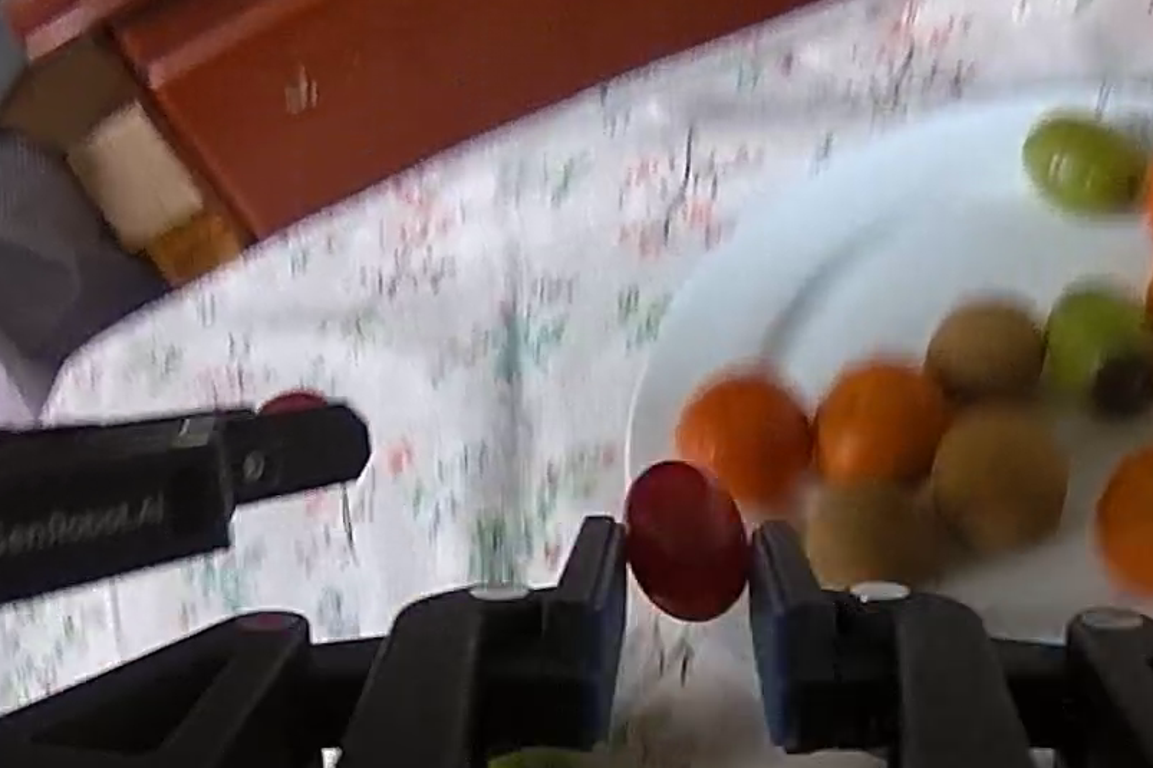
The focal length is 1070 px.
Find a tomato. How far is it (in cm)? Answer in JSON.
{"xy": [691, 549], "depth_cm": 13.6}
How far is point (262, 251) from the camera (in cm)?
45.6
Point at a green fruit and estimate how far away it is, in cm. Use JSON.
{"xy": [1090, 167], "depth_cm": 27.3}
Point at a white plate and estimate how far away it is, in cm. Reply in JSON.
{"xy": [929, 218], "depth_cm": 31.1}
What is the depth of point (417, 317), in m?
0.39
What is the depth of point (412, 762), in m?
0.07
